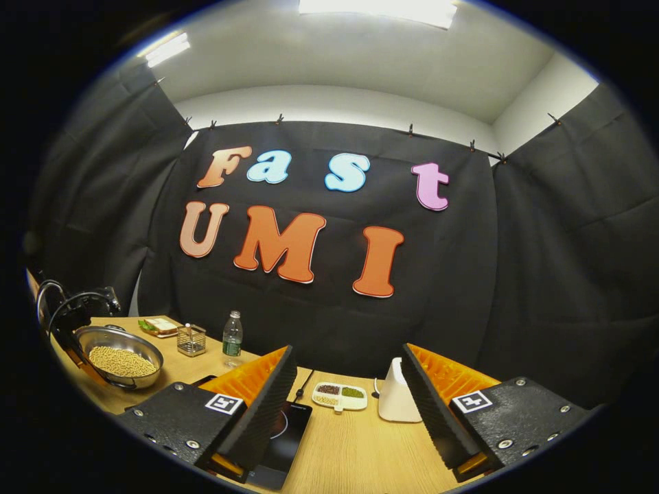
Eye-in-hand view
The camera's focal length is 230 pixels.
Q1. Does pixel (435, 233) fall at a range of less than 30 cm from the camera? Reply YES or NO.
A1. NO

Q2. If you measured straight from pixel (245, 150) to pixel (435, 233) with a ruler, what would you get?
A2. 86.7 cm

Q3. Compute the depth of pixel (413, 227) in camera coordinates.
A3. 71.5 cm

